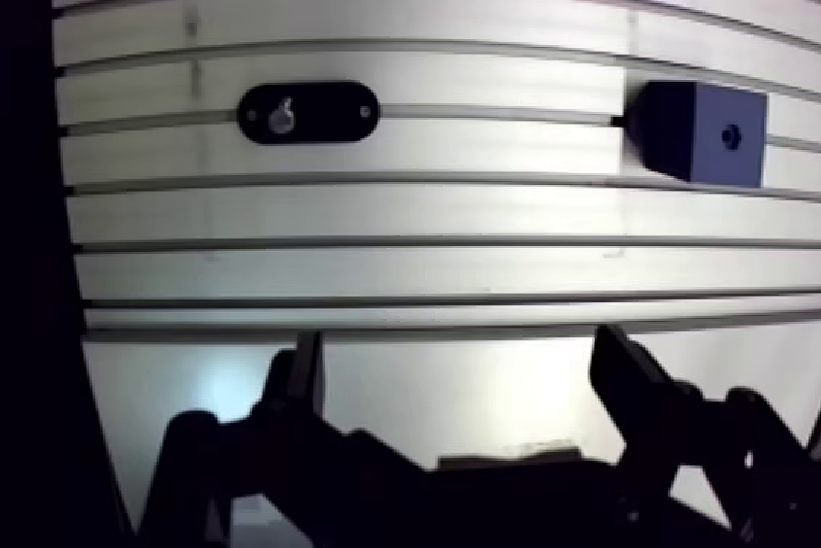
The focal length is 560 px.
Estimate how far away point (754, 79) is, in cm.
39.1
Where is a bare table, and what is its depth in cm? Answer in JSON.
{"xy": [405, 270], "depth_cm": 44.0}
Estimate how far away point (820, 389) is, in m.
0.481
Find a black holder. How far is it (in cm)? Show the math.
Pixel: (307, 114)
Opposite edges: (236, 115), (380, 109)
Apparent size = √((380 − 236)² + (115 − 109)²) = 144 px
True size ≈ 10.5 cm
Distance from the camera = focal length × true size ÷ apparent size = 560 × 10.5 ÷ 144 = 40.8 cm
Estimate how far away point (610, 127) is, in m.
0.405
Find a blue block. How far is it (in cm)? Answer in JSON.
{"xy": [702, 130], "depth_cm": 33.5}
